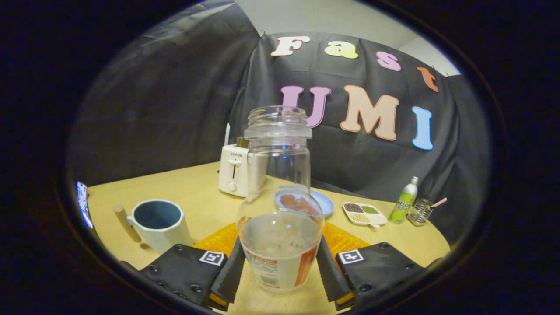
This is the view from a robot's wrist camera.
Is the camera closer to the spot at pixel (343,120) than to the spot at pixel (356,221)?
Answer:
no
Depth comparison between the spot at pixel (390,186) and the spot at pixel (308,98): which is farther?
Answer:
the spot at pixel (308,98)
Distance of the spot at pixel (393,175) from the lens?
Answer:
about 617 millimetres
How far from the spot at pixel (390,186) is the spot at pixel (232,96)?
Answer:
about 1197 millimetres
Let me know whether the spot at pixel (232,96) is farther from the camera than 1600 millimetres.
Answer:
no
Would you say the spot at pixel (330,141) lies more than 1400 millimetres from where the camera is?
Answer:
no
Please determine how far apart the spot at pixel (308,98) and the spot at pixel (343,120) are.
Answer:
about 254 millimetres
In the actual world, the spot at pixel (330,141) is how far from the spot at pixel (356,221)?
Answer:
about 508 millimetres
